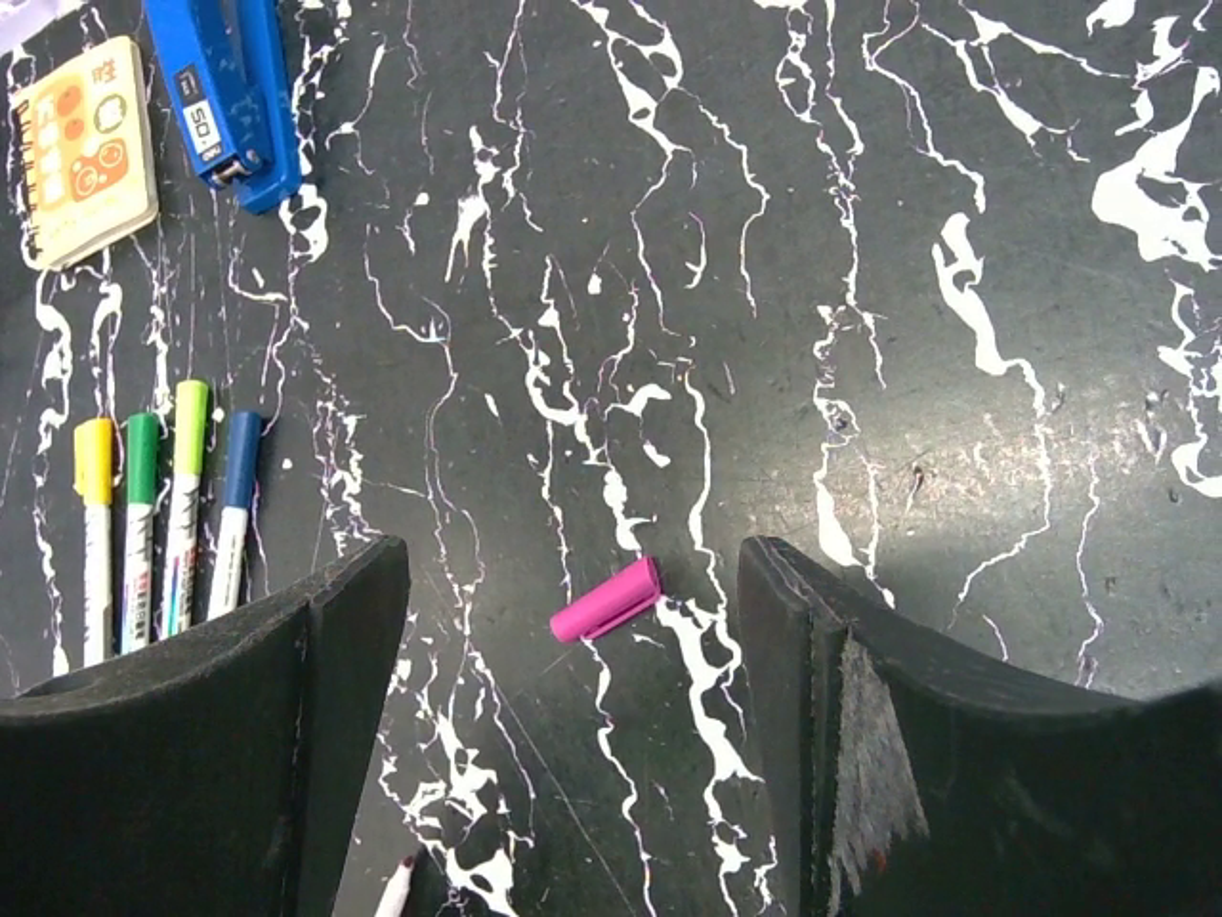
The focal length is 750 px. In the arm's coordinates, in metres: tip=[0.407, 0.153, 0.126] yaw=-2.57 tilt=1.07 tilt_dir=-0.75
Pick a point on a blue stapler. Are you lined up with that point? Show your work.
Blue stapler: pixel (226, 96)
Going straight down, the gripper lands at: (716, 557)
Offset right in the image ≈ -0.195 m
Offset up in the image ≈ 0.192 m
Image right, in the arm's axes = (cos(yaw), sin(yaw)) = (cos(-2.57), sin(-2.57)) = (-0.841, -0.541)
Image up, in the arm's axes = (-sin(yaw), cos(yaw)) = (0.541, -0.841)
Move = offset right * image right + offset up * image up = -0.195 * (-0.841, -0.541) + 0.192 * (0.541, -0.841) = (0.268, -0.056) m
New position = tip + move = (0.407, 0.153) + (0.268, -0.056) = (0.675, 0.097) m
Length of the move = sqrt(0.268^2 + (-0.056)^2) = 0.274 m
Lined up (within 0.02 m)? 0.274 >= 0.02, so no
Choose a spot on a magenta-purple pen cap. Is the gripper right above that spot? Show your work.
Magenta-purple pen cap: pixel (634, 587)
Going straight down, the gripper lands at: (716, 557)
Offset right in the image ≈ -0.025 m
Offset up in the image ≈ -0.010 m
Image right, in the arm's axes = (cos(yaw), sin(yaw)) = (cos(-2.57), sin(-2.57)) = (-0.841, -0.541)
Image up, in the arm's axes = (-sin(yaw), cos(yaw)) = (0.541, -0.841)
Move = offset right * image right + offset up * image up = -0.025 * (-0.841, -0.541) + (-0.010) * (0.541, -0.841) = (0.016, 0.022) m
New position = tip + move = (0.407, 0.153) + (0.016, 0.022) = (0.423, 0.175) m
Length of the move = sqrt(0.016^2 + 0.022^2) = 0.027 m
Lined up (within 0.02 m)? 0.027 >= 0.02, so no
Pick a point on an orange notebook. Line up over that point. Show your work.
Orange notebook: pixel (86, 148)
Going straight down, the gripper lands at: (716, 557)
Offset right in the image ≈ -0.315 m
Offset up in the image ≈ 0.206 m
Image right, in the arm's axes = (cos(yaw), sin(yaw)) = (cos(-2.57), sin(-2.57)) = (-0.841, -0.541)
Image up, in the arm's axes = (-sin(yaw), cos(yaw)) = (0.541, -0.841)
Move = offset right * image right + offset up * image up = -0.315 * (-0.841, -0.541) + 0.206 * (0.541, -0.841) = (0.376, -0.003) m
New position = tip + move = (0.407, 0.153) + (0.376, -0.003) = (0.783, 0.150) m
Length of the move = sqrt(0.376^2 + (-0.003)^2) = 0.376 m
Already lined up (within 0.02 m)? 0.376 >= 0.02, so no
